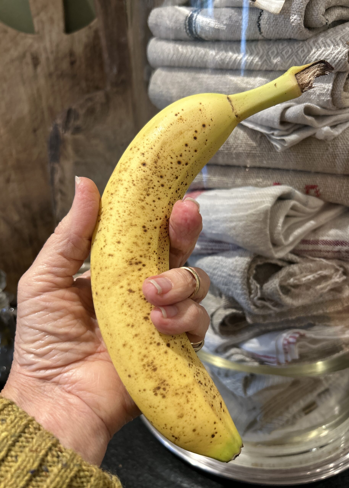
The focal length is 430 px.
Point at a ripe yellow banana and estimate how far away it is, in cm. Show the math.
Pixel: (146, 256)
Opposite edges: (152, 423), (184, 98)
Apparent size = sqrt((184 - 152)^2 + (423 - 98)^2) = 327 px
Real size ≈ 16.0 cm
Distance from the camera = focal length * real size / apparent size = 430 * 16.0 / 327 = 21.0 cm
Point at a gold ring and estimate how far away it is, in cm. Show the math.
Pixel: (196, 279)
Opposite edges: (187, 266), (196, 294)
Apparent size = sqrt((196 - 187)^2 + (294 - 266)^2) = 29 px
Real size ≈ 1.6 cm
Distance from the camera = focal length * real size / apparent size = 430 * 1.6 / 29 = 23.7 cm
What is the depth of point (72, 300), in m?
0.27
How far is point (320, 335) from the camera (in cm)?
30.8
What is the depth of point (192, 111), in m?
0.22
